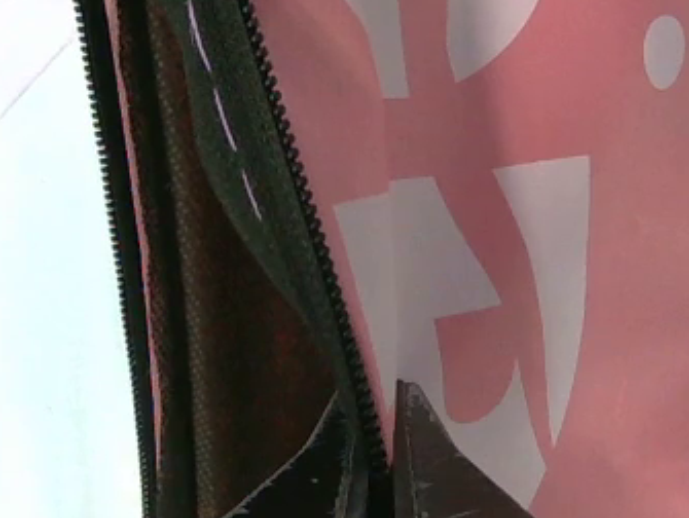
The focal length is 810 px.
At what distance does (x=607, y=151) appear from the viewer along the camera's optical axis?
0.904ft

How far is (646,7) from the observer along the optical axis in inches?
10.52

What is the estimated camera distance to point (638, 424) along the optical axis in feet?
0.834

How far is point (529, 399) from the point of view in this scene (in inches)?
10.88

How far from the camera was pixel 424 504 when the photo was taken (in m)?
0.088

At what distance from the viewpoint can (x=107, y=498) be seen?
1.624 feet

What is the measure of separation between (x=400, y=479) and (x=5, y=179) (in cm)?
61.8

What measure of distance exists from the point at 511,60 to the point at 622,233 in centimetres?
7.7

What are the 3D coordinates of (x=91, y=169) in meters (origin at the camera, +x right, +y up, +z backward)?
(-0.167, 0.059, -0.540)

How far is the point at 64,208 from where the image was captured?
56.5cm

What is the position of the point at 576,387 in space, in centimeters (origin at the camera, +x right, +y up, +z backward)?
(7.9, -4.4, -27.0)

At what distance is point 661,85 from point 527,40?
0.053m

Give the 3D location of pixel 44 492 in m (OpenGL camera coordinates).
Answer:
(-0.209, -0.161, -0.555)

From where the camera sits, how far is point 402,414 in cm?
12.3

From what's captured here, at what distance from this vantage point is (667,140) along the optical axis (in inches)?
10.33
